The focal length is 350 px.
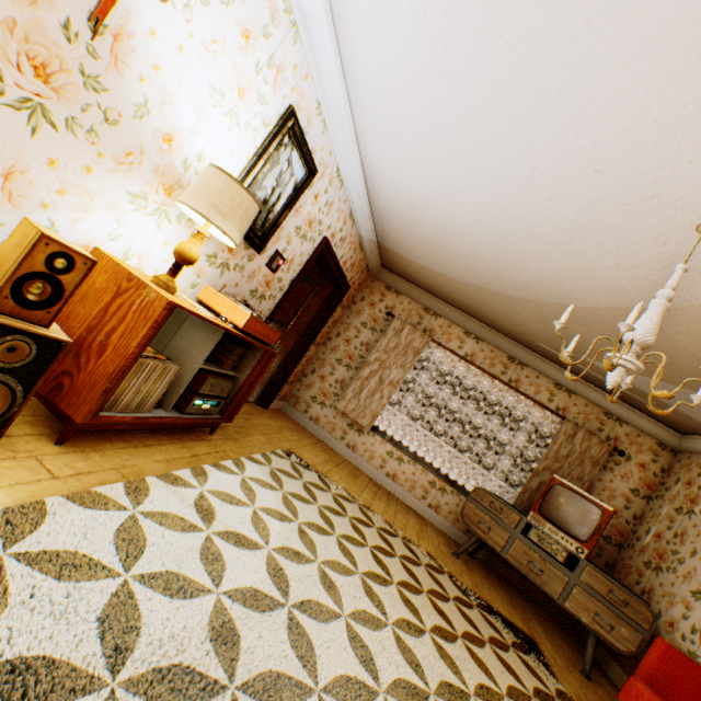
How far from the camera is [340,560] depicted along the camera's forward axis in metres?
2.56

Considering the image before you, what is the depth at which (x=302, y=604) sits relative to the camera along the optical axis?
187 centimetres

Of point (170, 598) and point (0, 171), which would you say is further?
point (0, 171)

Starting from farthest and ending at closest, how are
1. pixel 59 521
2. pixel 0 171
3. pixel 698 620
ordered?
pixel 698 620 > pixel 0 171 > pixel 59 521

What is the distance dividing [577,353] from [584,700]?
12.0ft

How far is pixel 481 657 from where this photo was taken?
2.54 metres

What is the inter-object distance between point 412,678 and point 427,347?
4.72 metres

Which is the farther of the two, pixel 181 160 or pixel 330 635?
pixel 181 160

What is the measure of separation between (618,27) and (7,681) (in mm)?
3244

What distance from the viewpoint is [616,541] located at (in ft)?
16.8

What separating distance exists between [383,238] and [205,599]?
4821 mm

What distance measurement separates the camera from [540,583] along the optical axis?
403 centimetres

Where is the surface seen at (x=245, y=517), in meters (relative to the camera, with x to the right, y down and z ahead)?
(-0.69, 1.10, 2.30)

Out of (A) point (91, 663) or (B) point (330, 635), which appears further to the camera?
(B) point (330, 635)

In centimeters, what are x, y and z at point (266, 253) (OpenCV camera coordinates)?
(-84, -97, 351)

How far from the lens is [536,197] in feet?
9.23

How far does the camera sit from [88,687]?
981 millimetres

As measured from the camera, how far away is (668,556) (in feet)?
14.0

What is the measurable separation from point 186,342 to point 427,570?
314 centimetres

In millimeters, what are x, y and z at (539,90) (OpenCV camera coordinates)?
(1117, -1538, 2072)

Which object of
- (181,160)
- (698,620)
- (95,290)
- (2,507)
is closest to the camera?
(2,507)

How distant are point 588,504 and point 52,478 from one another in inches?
198

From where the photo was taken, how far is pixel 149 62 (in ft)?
5.92
